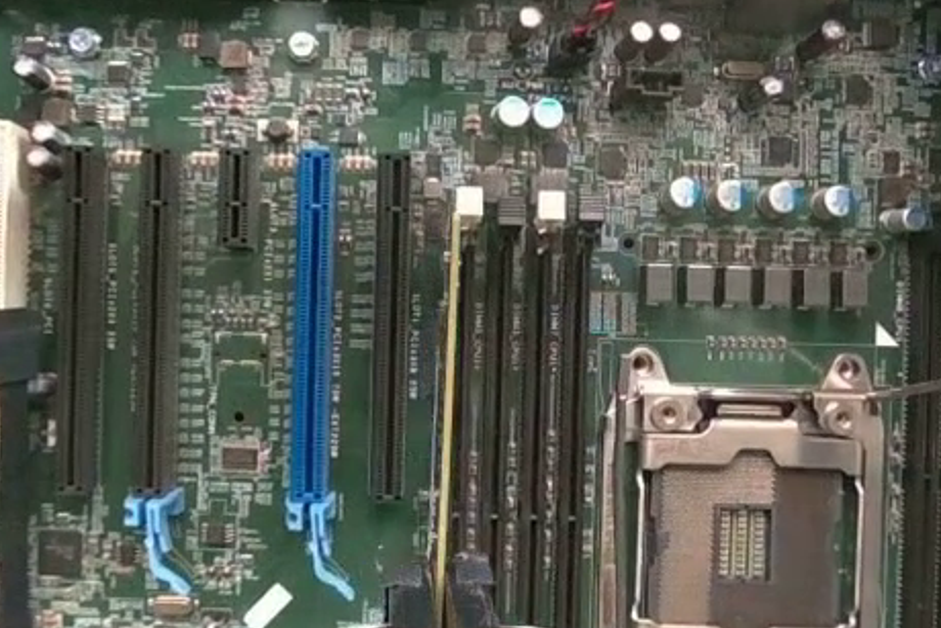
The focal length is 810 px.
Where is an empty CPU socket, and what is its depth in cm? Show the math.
Location: (747, 528)
Endpoints: (623, 528), (883, 526)
Size in pixels = sqrt((883 - 623)^2 + (528 - 526)^2) = 260 px
True size: about 7.1 cm
Distance = focal length * true size / size in pixels = 810 * 7.1 / 260 = 22.1 cm
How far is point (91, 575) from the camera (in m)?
0.215
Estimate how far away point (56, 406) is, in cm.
20.5
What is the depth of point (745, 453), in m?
0.212
